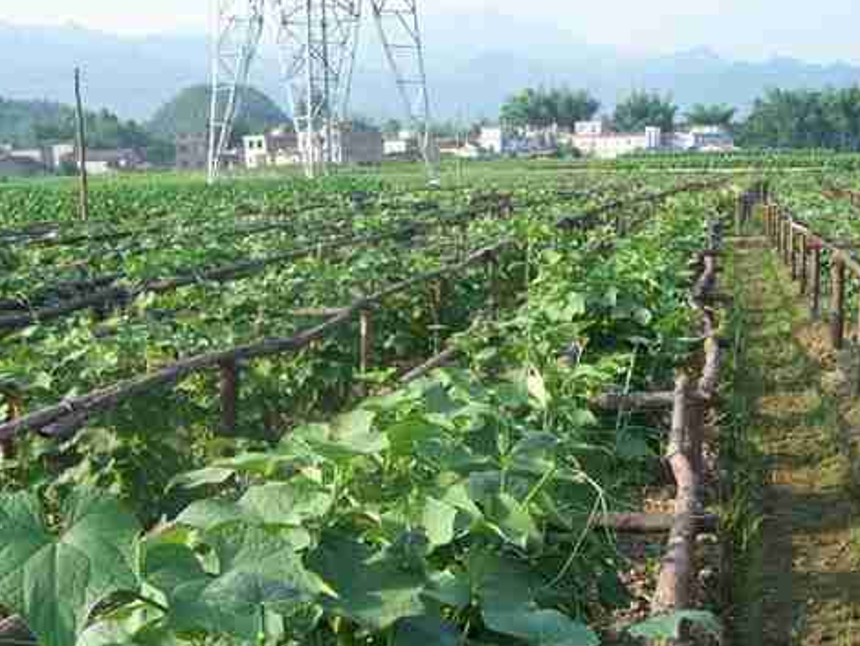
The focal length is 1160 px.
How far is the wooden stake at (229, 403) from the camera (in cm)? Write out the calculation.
Edges: (229, 360), (229, 435)
True size ≈ 34.5 cm
Size in the image = 435 − 360 = 75 px
Distance from the camera = focal length × true size / size in the image = 1160 × 34.5 / 75 = 533.6 cm
